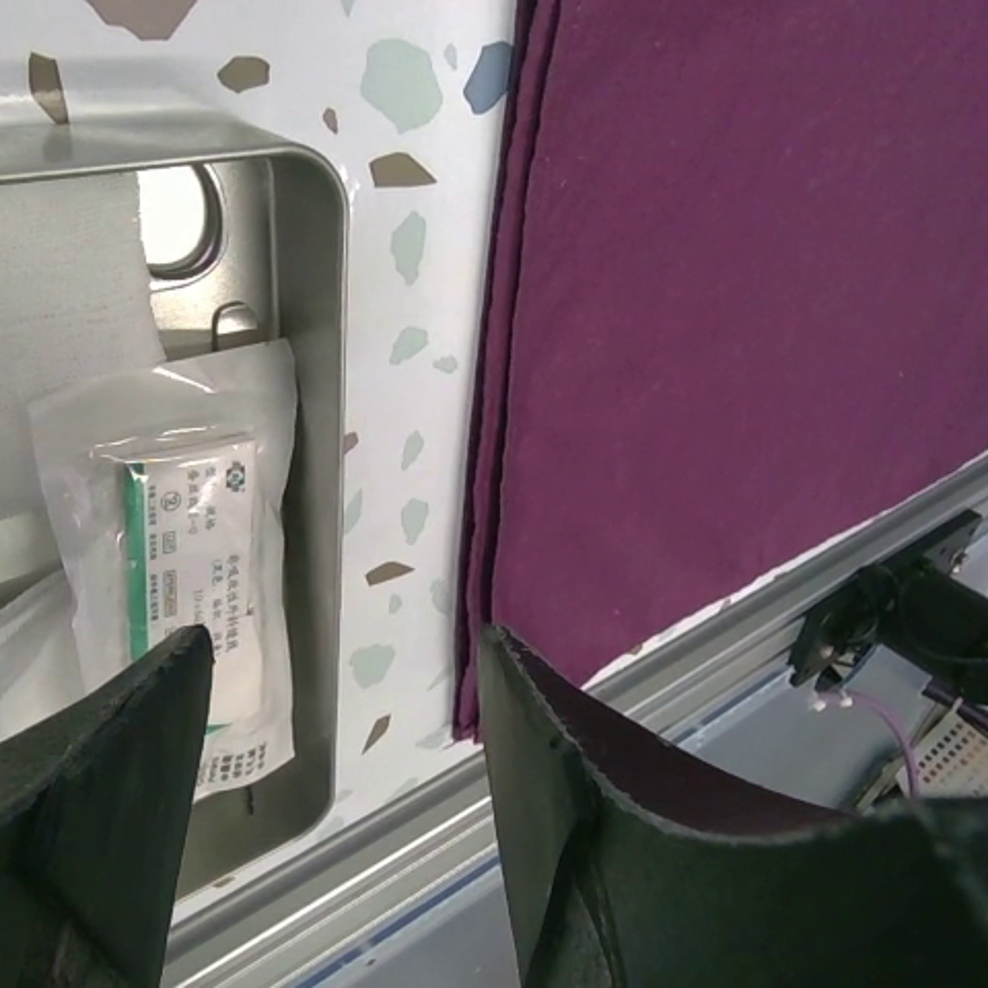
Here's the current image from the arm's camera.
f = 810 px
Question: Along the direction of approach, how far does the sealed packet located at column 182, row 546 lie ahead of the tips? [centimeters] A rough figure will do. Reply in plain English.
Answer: Along the tool axis, the sealed packet located at column 182, row 546 sits beyond the tool tip by 3 cm.

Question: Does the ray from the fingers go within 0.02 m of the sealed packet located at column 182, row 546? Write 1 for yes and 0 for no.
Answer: 0

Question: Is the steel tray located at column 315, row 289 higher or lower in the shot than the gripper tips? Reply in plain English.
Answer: In the shot, the steel tray located at column 315, row 289 appears higher than the gripper tips.

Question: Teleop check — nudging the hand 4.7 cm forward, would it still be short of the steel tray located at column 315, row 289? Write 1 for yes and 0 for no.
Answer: 1

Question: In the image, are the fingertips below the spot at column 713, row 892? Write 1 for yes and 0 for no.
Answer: 0.

